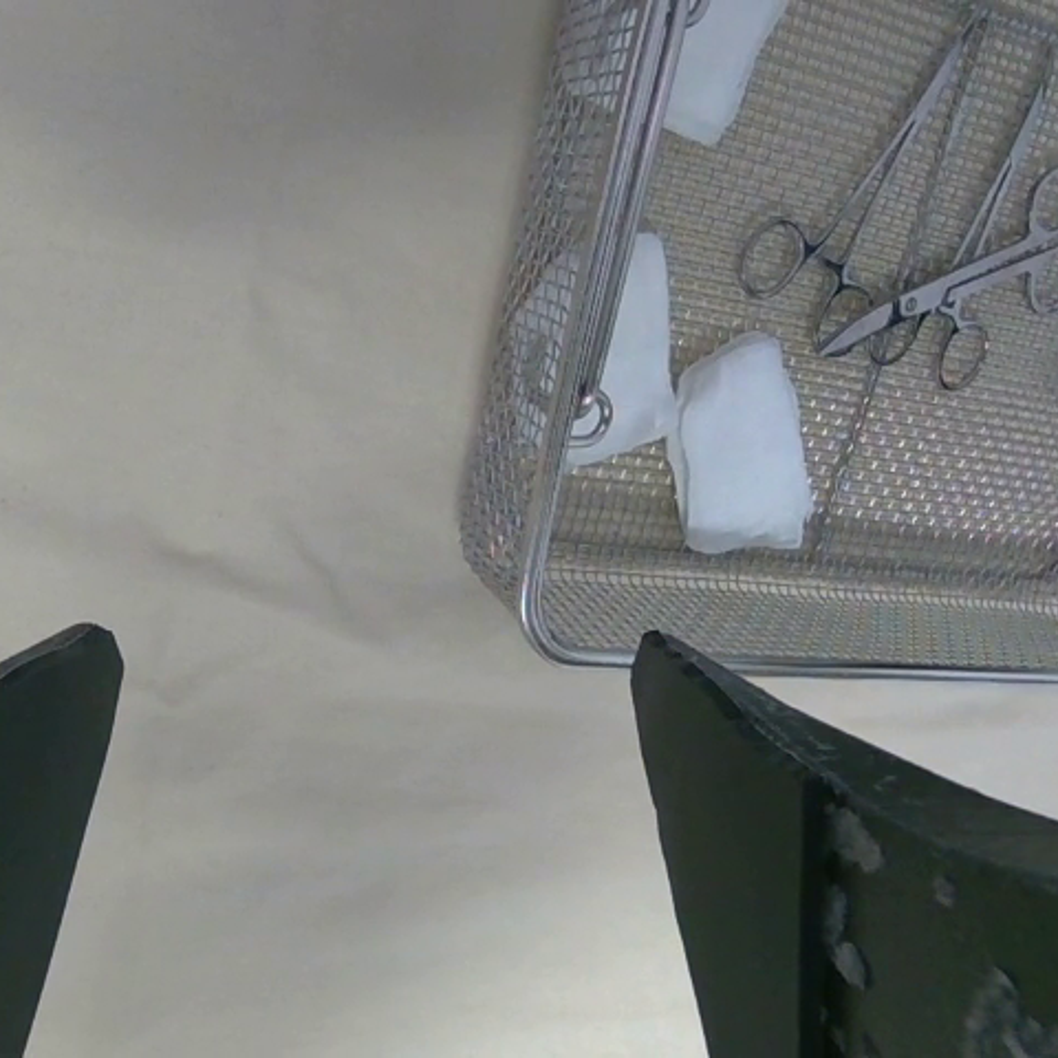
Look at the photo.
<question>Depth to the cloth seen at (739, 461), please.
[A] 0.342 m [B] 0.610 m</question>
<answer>[A]</answer>
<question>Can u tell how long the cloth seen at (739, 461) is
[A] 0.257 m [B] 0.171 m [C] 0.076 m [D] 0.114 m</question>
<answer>[C]</answer>
